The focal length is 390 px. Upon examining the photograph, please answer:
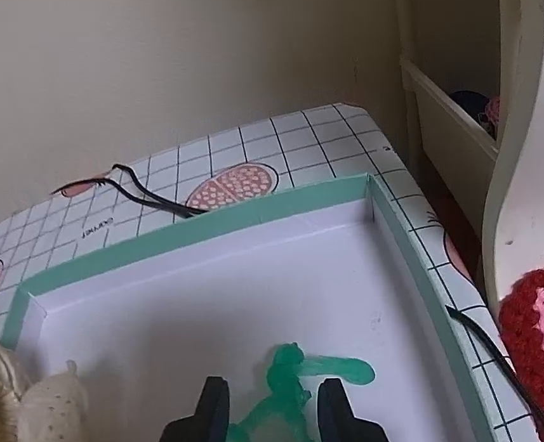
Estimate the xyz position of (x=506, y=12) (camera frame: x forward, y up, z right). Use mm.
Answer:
(164, 121, 126)

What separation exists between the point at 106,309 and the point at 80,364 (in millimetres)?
38

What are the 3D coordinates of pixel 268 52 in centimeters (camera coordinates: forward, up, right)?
(38.1, 17.7, -0.4)

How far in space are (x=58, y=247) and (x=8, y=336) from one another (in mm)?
113

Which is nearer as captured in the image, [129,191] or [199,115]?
[129,191]

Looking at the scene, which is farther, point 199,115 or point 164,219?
point 199,115

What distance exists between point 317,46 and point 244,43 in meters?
0.074

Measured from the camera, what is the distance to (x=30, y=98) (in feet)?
1.208

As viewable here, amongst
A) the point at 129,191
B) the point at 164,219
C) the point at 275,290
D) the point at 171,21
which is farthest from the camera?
the point at 171,21

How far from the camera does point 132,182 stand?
329 millimetres

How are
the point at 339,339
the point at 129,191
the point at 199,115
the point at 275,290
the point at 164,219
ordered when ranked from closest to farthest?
1. the point at 339,339
2. the point at 275,290
3. the point at 164,219
4. the point at 129,191
5. the point at 199,115

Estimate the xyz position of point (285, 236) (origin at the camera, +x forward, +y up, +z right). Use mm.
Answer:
(216, -9, 7)

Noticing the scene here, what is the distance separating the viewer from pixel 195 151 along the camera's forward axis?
1.113 feet

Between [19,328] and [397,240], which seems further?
[19,328]

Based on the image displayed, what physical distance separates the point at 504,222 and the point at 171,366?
171 mm

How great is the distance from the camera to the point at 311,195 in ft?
0.675

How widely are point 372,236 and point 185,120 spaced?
28.7 centimetres

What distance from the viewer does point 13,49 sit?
0.327m

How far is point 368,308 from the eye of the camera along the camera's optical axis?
0.174 meters

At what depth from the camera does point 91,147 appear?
419 mm

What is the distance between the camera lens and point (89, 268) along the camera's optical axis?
0.217m

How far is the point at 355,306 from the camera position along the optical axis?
0.176 meters

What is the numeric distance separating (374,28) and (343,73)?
6.3cm
